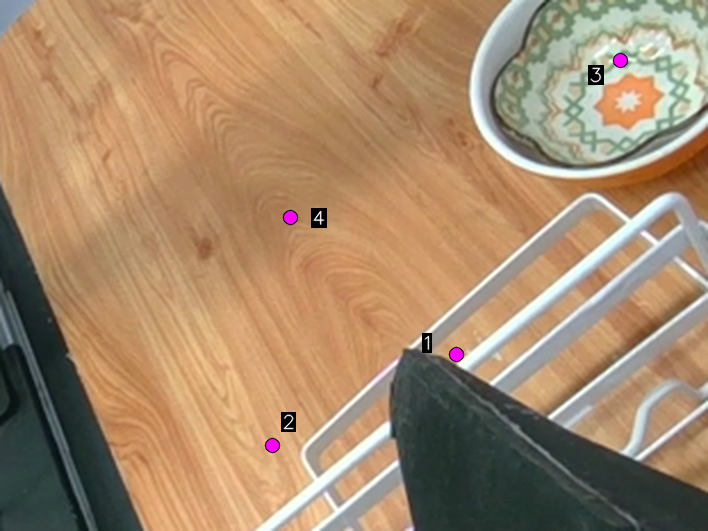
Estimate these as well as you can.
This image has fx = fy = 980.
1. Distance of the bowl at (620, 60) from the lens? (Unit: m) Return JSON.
{"result_m": 0.500}
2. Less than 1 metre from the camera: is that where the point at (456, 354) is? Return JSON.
{"result": true}
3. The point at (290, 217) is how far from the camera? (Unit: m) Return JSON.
{"result_m": 0.581}
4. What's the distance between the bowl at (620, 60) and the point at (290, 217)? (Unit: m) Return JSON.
{"result_m": 0.192}
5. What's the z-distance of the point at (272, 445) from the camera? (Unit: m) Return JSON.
{"result_m": 0.526}
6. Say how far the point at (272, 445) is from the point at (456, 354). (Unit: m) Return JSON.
{"result_m": 0.109}
